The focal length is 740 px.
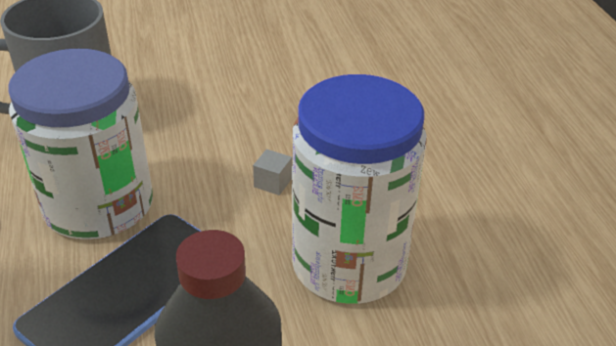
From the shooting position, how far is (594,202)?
609mm

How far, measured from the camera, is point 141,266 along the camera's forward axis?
53.8cm

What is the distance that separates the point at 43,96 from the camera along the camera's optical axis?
50.1cm

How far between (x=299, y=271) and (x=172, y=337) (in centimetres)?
19.7

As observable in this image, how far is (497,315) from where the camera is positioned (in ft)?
1.70

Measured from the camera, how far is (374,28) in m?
0.82

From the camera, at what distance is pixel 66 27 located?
665 millimetres

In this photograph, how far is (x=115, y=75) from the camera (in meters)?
0.52

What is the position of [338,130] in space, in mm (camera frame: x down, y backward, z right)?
(-25, -441, 18)

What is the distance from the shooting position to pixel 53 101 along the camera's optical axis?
0.50 meters

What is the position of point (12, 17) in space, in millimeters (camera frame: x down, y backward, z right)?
(-130, -626, -246)

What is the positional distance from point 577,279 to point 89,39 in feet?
1.40

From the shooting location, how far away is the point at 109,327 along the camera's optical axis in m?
0.49

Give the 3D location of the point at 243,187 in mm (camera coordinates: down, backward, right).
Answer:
(12, -617, -54)

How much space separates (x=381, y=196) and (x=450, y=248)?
0.454 feet
